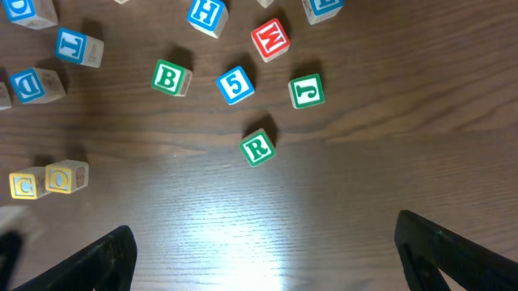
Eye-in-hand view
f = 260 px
Operator: For alignment with the blue-lettered cube @ (235,84), how should the TCP move sideways and vertically in the tool frame, in metres?
Robot: left by 0.023 metres and up by 0.015 metres
Operator: left or right to line up w/ the yellow-topped cube @ (26,179)?
Robot: left
Operator: How far forward is the blue-lettered cube @ (235,84), measured from the fingertips along where the gripper points, in metres?
Robot: 0.198 metres
Operator: How much reach is still needed along the approach axis to get level with the yellow-topped cube @ (26,179), in metres?
Robot: 0.177 metres
